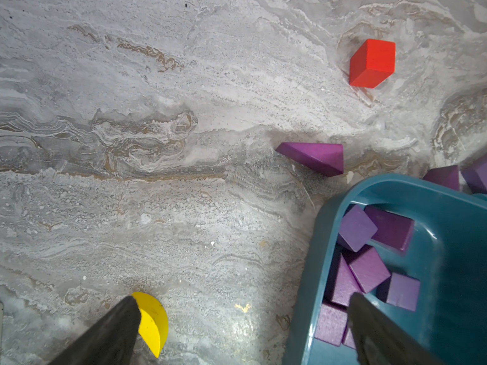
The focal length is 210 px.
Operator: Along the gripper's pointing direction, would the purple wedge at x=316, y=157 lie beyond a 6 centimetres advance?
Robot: Yes
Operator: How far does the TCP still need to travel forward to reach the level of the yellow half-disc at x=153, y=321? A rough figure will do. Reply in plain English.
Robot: Along the tool axis, the yellow half-disc at x=153, y=321 sits beyond the tool tip by 5 centimetres.
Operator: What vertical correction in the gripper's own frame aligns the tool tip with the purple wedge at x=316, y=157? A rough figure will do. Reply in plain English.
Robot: For the arm to point straight at the purple wedge at x=316, y=157, its up/down shift in the gripper frame is 2 centimetres up.
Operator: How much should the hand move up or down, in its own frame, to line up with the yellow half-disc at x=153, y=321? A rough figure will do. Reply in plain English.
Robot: The up/down move of the end effector in its own frame that lines it up with the yellow half-disc at x=153, y=321 is 9 centimetres down.
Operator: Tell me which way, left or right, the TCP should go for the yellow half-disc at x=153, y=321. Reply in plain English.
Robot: With the gripper as reference, the yellow half-disc at x=153, y=321 sits to the left.
